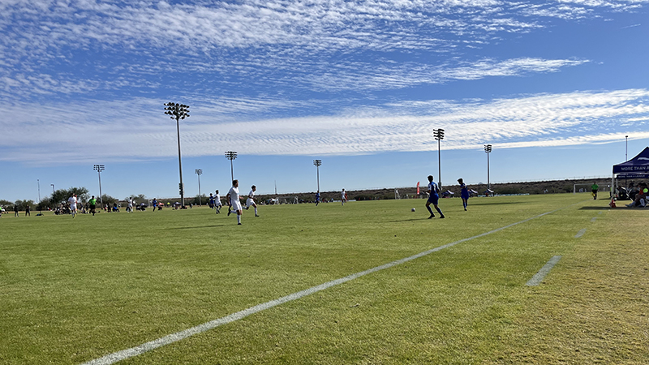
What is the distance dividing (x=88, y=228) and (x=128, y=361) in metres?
17.8

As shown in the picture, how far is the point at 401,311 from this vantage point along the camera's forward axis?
409 centimetres

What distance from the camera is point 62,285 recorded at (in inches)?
230

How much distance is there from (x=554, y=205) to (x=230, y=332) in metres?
27.5

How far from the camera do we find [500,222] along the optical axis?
14484mm

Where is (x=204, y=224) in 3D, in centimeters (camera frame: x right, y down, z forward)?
(-561, 196, 1897)

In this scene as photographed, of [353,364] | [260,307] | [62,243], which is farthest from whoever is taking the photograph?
[62,243]

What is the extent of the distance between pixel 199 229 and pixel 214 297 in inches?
441

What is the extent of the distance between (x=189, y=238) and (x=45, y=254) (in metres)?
3.78

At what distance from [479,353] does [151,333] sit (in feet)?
9.22

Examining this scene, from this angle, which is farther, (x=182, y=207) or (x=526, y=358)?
(x=182, y=207)

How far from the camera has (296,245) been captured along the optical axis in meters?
9.77

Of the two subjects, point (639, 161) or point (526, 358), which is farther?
point (639, 161)

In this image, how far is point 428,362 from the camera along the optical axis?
2.91 metres

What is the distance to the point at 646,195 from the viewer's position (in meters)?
21.3

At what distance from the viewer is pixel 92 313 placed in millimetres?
4375

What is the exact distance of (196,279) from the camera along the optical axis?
19.8 feet

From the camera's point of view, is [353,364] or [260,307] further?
[260,307]

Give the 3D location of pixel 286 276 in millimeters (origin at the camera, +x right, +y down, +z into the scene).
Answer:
(-562, 1409, 6027)

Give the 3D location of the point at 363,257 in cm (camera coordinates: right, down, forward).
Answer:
(74, 142, 763)

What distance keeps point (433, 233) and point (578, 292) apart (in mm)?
6793

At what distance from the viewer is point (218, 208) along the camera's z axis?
3200 cm

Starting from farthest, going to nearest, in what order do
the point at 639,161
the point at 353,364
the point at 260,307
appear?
the point at 639,161, the point at 260,307, the point at 353,364
